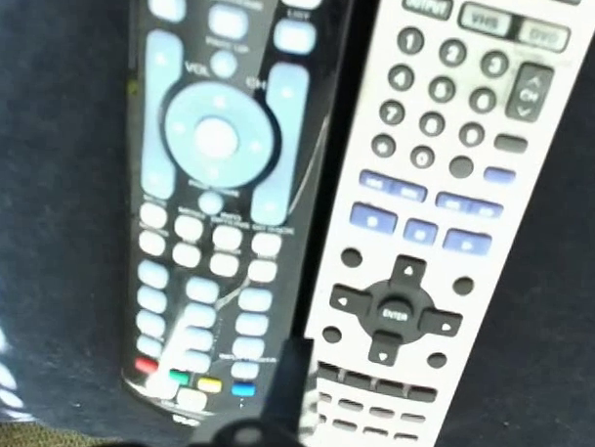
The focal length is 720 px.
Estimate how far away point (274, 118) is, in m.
0.165
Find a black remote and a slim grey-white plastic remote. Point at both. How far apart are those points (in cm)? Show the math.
Black remote: at (217, 138), depth ~ 16.7 cm
Slim grey-white plastic remote: at (444, 176), depth ~ 18.8 cm
Offset across the image ~ 5.5 cm
Depth offset = 18.8 - 16.7 = 2.1 cm
Total distance = sqrt(offset across the image**2 + depth offset**2) = sqrt(5.5**2 + 2.1**2) = 5.9 cm
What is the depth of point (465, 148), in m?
0.184
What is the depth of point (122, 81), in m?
0.186
